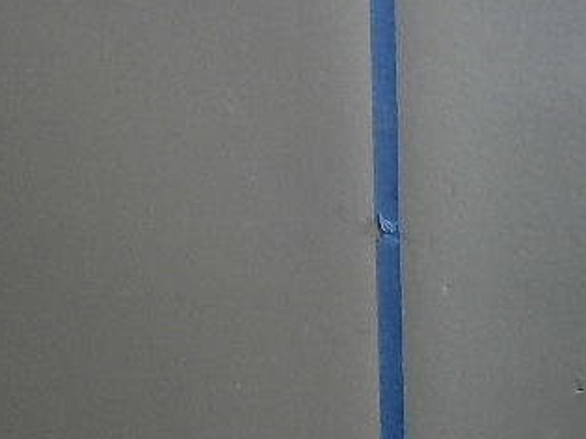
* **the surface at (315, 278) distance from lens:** 13.9 in.
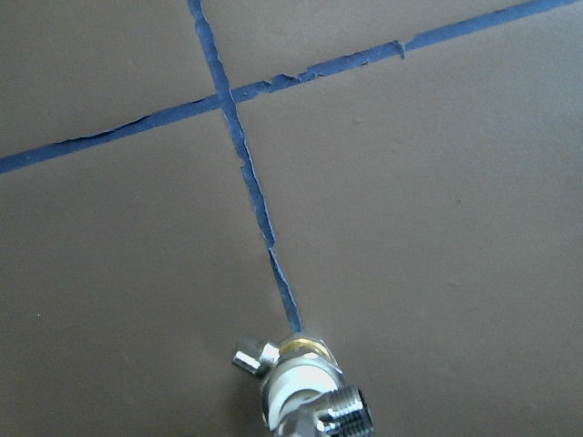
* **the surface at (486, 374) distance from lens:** 11.0 in.
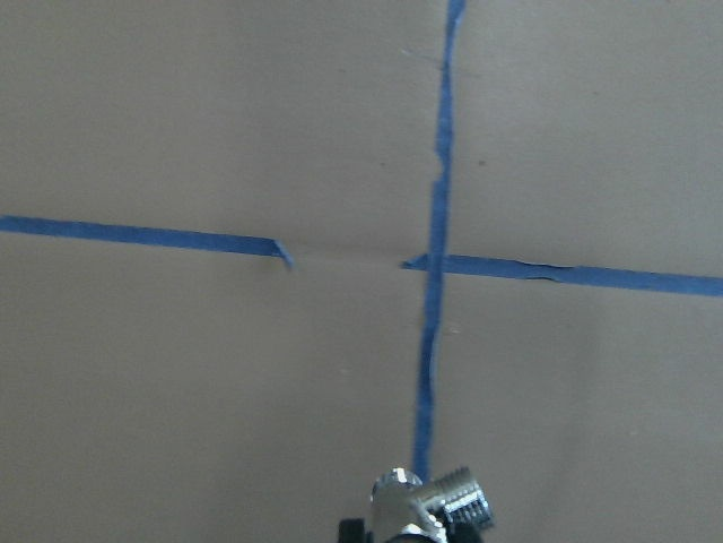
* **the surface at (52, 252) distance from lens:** 12.6 in.
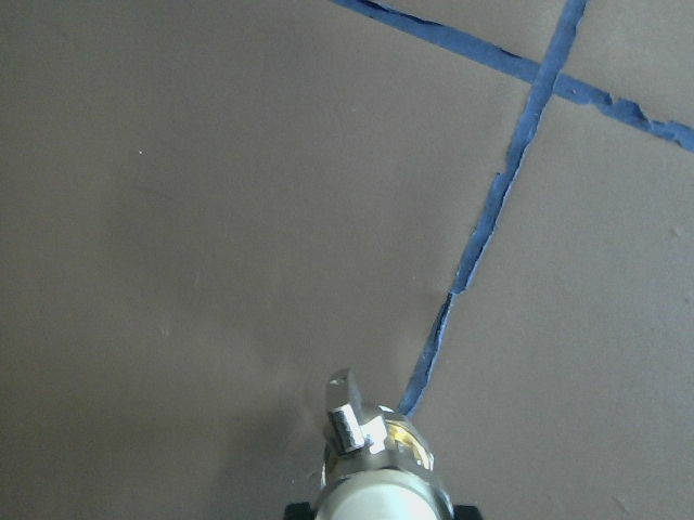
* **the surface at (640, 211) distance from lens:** 9.0 in.
